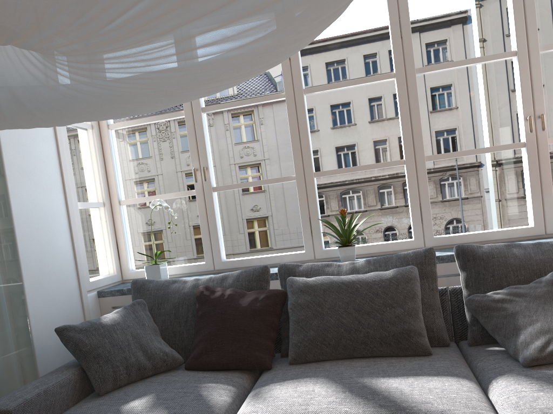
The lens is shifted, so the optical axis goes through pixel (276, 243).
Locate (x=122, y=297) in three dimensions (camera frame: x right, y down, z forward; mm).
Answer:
(-983, 348, 3043)

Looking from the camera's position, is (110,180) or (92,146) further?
(92,146)

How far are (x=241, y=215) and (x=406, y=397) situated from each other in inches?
2356

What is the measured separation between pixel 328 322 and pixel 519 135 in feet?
170

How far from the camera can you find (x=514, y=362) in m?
1.93

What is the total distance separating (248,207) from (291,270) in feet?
193

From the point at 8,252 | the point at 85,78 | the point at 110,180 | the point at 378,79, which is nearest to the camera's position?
the point at 85,78

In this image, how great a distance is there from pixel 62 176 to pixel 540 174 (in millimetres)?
2828

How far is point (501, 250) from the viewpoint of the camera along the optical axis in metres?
2.32

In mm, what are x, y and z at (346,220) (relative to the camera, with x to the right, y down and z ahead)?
(425, -138, 2904)

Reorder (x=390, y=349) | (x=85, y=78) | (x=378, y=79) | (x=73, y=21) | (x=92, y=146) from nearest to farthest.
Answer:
1. (x=73, y=21)
2. (x=85, y=78)
3. (x=390, y=349)
4. (x=378, y=79)
5. (x=92, y=146)

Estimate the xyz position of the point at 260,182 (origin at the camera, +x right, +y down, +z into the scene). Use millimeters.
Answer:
(-108, -397, 3137)

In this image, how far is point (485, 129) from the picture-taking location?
79.3ft

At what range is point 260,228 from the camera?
199 feet

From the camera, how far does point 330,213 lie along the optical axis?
5895 centimetres

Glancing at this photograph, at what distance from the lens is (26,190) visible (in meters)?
2.55

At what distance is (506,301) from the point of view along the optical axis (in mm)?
2108

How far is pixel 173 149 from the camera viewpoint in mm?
62171

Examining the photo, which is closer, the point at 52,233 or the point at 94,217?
the point at 52,233

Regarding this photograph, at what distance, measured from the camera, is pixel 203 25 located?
2.40ft

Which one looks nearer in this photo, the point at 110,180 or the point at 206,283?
the point at 206,283

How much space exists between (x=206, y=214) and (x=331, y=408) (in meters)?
1.82

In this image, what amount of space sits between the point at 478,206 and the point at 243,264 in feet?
175
